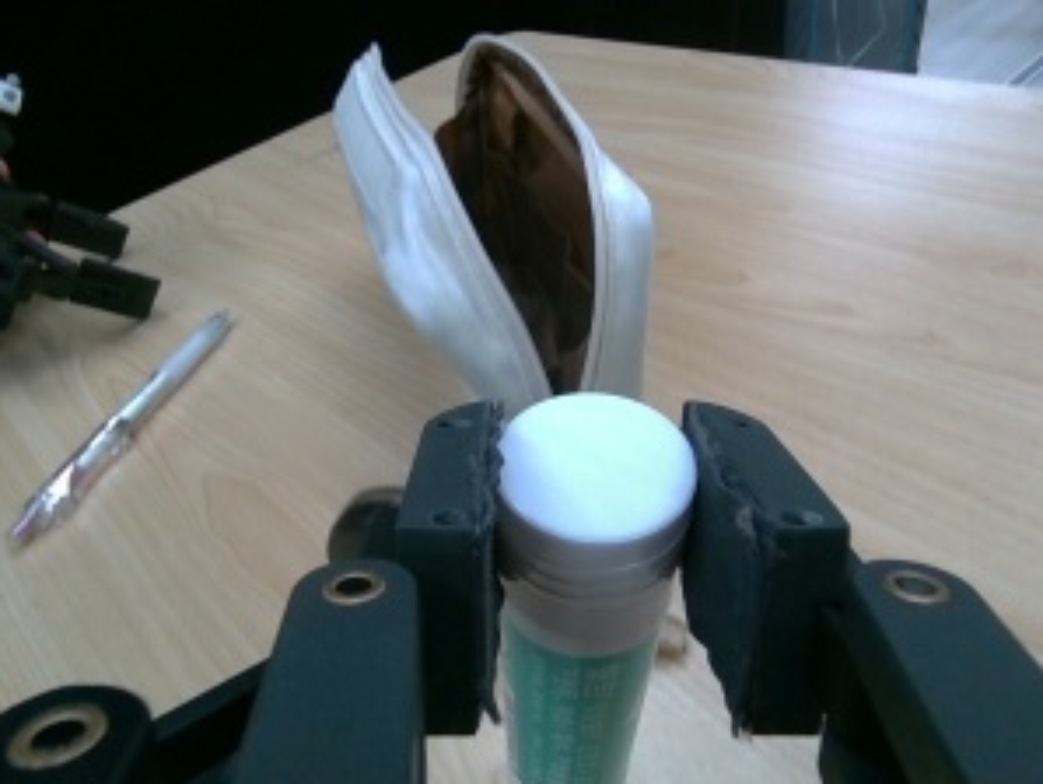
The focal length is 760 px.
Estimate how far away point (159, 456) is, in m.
0.316
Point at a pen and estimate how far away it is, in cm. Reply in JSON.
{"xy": [50, 505], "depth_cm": 29.4}
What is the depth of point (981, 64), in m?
1.977
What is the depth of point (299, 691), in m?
0.057
